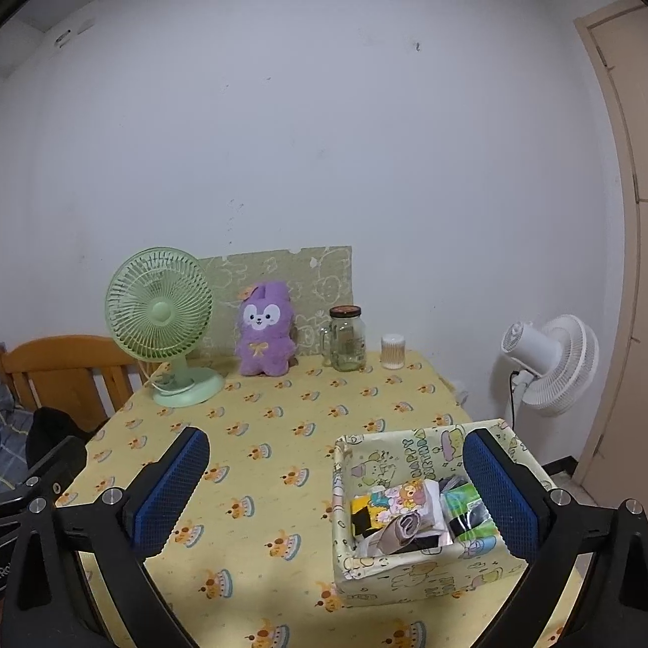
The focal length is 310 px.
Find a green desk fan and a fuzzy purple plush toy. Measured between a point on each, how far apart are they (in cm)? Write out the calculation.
Green desk fan: at (158, 300), depth ~ 47.1 cm
Fuzzy purple plush toy: at (266, 347), depth ~ 68.4 cm
Gap across the image ~ 17.6 cm
Depth gap = 68.4 - 47.1 = 21.3 cm
Straight-line distance = sqrt(gap across the image**2 + depth gap**2) = sqrt(17.6**2 + 21.3**2) = 27.6 cm
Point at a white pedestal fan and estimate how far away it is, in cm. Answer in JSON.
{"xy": [557, 356], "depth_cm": 64.8}
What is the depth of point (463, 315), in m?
0.810
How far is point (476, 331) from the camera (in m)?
0.828
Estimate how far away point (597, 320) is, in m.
0.845
